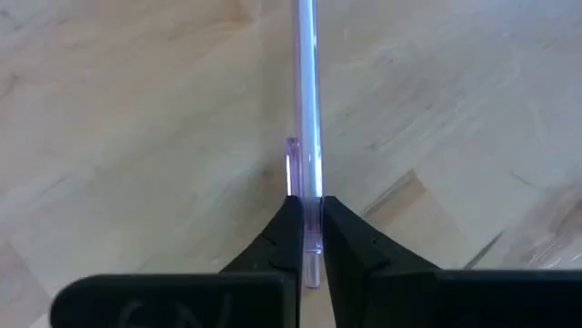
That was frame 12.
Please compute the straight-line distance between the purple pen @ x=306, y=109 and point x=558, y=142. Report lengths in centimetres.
around 10.0 cm

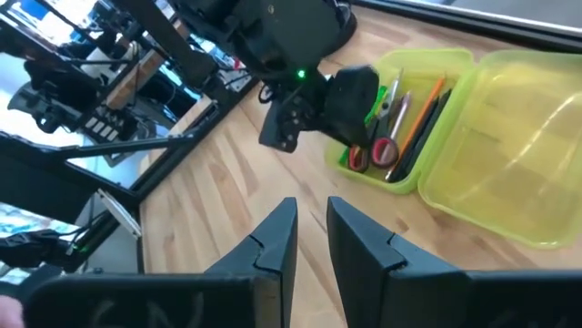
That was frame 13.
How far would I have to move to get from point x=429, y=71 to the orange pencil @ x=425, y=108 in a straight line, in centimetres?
around 7.7 cm

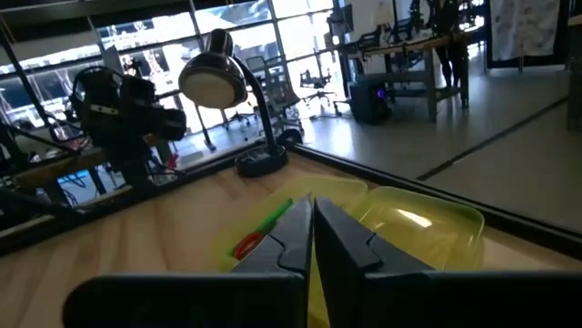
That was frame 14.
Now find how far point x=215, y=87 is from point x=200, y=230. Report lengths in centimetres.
around 25.6 cm

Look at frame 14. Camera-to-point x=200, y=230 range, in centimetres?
around 50.1 cm

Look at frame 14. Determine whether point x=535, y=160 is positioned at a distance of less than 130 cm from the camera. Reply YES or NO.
NO

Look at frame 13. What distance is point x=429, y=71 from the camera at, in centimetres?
around 44.8 cm

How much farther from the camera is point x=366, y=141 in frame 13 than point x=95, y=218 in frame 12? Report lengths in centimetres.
30.0 cm

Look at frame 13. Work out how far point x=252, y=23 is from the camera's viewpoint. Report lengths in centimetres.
around 26.7 cm

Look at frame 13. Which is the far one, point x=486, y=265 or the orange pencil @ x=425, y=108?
the orange pencil @ x=425, y=108

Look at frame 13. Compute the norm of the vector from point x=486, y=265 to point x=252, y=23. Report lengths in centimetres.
around 32.4 cm

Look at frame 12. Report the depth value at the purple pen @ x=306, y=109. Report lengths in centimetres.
around 10.5 cm

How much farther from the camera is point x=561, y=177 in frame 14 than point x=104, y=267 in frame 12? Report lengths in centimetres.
173.2 cm

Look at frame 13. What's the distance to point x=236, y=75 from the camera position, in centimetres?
around 75.1 cm

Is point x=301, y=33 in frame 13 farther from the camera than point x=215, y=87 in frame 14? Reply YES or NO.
NO

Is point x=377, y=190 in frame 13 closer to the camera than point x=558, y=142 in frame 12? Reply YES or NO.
NO

